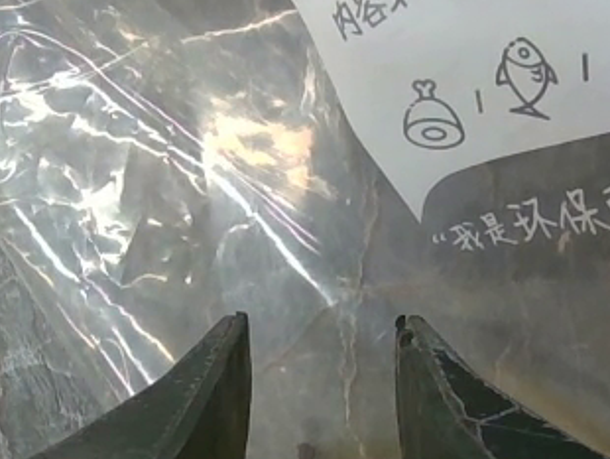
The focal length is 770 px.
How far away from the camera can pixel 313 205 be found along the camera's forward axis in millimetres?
188

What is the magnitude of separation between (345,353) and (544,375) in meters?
0.05

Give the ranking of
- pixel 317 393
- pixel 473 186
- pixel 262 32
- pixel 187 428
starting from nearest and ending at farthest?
pixel 187 428, pixel 473 186, pixel 262 32, pixel 317 393

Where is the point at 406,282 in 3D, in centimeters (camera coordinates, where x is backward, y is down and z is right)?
(-18.9, 1.3, 2.5)

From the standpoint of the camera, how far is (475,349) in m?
0.19

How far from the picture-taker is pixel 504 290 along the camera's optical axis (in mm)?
185

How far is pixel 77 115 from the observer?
19.1cm

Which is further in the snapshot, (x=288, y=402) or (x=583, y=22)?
(x=288, y=402)

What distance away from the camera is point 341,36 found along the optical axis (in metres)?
0.12

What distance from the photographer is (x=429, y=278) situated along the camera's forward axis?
0.19 metres

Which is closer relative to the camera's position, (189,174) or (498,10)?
(498,10)

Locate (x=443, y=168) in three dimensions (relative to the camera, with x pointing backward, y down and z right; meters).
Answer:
(-0.129, -0.010, 0.023)

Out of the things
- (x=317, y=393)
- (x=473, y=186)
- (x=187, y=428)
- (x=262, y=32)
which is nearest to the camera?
(x=187, y=428)

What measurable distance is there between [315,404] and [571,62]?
0.409 ft

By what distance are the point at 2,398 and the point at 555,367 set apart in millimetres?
150

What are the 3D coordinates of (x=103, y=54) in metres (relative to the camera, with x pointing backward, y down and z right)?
(-0.186, -0.042, -0.048)

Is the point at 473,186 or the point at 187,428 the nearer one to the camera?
the point at 187,428

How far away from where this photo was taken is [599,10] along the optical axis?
9.7cm

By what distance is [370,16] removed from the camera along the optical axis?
117 mm

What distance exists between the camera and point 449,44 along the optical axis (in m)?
0.11

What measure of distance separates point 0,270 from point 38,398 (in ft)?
0.12

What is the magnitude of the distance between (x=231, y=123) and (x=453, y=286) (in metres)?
0.07

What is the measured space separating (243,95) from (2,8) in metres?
0.06
